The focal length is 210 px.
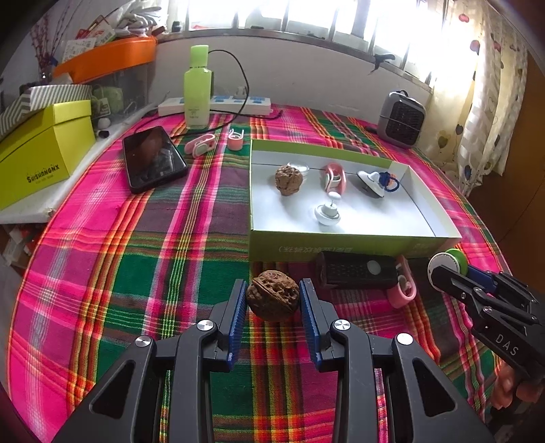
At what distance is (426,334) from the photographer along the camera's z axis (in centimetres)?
13.1

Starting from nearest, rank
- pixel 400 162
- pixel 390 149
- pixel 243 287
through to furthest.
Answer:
pixel 243 287 → pixel 400 162 → pixel 390 149

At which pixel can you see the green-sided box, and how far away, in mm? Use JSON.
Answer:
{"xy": [341, 243], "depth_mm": 151}

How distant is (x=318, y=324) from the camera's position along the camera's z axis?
3.06 inches

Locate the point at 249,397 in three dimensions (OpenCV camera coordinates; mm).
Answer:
(-14, 101, 98)

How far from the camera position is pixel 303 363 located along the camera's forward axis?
0.381 ft

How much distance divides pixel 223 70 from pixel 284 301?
2.050 ft

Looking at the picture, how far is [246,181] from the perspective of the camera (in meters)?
0.230

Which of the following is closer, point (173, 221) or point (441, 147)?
point (173, 221)

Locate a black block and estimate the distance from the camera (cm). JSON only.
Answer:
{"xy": [354, 273], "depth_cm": 14.3}

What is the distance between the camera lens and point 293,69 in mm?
473

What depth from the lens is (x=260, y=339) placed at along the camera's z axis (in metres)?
0.125

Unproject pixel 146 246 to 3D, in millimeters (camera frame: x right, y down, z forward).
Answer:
(-109, 13, 158)

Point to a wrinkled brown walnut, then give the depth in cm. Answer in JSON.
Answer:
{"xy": [273, 295], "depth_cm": 10.3}

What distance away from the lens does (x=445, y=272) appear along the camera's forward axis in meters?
0.123

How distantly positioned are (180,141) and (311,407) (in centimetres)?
35.6

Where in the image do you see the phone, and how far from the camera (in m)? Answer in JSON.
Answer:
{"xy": [152, 158], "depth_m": 0.228}

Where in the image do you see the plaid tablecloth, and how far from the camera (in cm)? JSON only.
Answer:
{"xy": [136, 273], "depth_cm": 14.0}

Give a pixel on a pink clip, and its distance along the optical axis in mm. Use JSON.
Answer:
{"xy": [404, 290], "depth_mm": 146}

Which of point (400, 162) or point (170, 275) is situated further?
point (400, 162)

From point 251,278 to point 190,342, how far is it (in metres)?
0.090

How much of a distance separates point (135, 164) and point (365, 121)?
0.592m

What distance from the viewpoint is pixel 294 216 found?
0.658 ft
